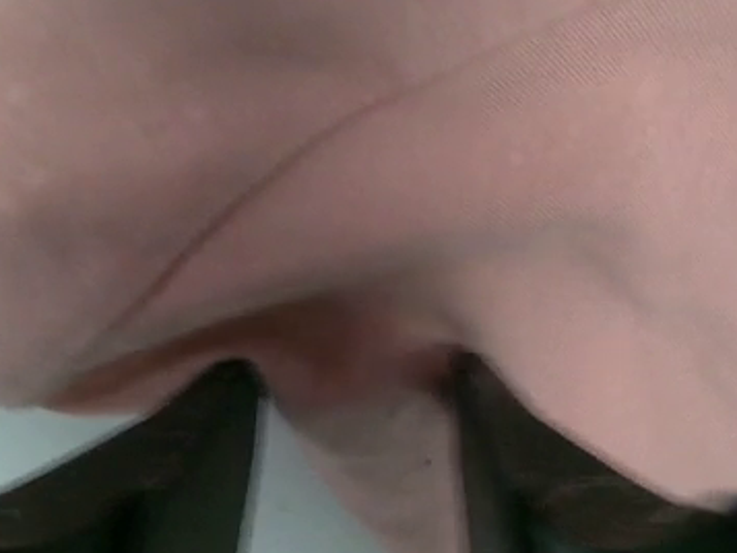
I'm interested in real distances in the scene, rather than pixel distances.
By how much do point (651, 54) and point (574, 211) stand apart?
2.9 cm

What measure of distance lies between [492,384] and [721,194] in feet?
0.200

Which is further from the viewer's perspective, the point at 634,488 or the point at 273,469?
the point at 273,469

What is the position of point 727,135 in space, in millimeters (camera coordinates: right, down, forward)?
(63, -25, 141)

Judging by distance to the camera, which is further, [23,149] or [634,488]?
[23,149]

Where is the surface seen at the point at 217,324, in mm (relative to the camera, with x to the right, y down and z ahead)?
(-26, 8, 142)

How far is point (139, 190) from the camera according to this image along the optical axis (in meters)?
0.128

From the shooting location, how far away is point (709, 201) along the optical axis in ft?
0.482

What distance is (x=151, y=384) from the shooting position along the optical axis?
146mm

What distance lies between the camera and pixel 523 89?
131 mm

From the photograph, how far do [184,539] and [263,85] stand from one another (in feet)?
0.218

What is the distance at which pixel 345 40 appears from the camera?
4.83 inches

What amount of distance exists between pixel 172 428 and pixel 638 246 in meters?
0.092

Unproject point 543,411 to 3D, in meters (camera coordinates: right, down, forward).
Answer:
(0.036, 0.028, 0.165)

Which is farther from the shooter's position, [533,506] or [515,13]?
[515,13]

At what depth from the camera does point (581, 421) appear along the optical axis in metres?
0.167

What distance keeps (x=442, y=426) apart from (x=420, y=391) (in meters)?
0.010

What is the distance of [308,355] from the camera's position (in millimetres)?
149

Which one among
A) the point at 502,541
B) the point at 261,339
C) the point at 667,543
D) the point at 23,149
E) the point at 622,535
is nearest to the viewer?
the point at 667,543

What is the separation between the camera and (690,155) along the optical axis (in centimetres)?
14.2

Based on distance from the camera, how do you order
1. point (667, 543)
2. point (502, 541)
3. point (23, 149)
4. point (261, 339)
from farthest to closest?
point (261, 339) → point (23, 149) → point (502, 541) → point (667, 543)

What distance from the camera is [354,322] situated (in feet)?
0.483

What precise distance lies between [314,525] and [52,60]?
10.4cm
